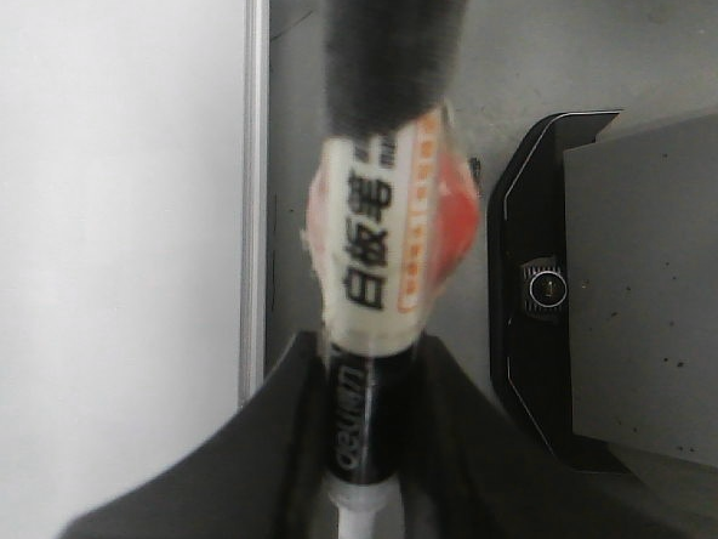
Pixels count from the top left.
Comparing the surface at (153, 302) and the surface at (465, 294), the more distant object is the surface at (465, 294).
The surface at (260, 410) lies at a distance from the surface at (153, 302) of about 0.242m.
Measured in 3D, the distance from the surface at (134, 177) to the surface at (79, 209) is 0.033m.
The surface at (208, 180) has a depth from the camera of 0.341m.
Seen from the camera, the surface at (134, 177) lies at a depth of 0.306m.
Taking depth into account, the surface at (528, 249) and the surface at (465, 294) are 0.176m apart.
